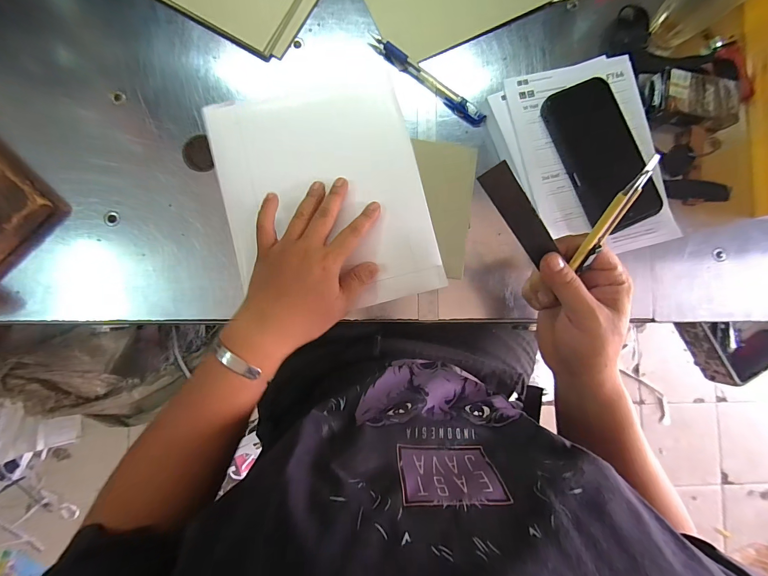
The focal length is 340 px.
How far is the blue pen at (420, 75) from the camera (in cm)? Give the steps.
Edges: (372, 37), (484, 122)
True span across the view ≈ 16.3 cm
Span in pixels = √((484 - 372)² + (122 - 37)²) = 141 px
Distance from the camera = focal length × true span / span in pixels = 340 × 16.3 / 141 = 39.3 cm
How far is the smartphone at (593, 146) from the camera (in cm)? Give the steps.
Edges: (569, 87), (632, 225)
True span across the view ≈ 16.9 cm
Span in pixels = √((632 - 569)² + (225 - 87)²) = 152 px
Distance from the camera = focal length × true span / span in pixels = 340 × 16.9 / 152 = 37.8 cm
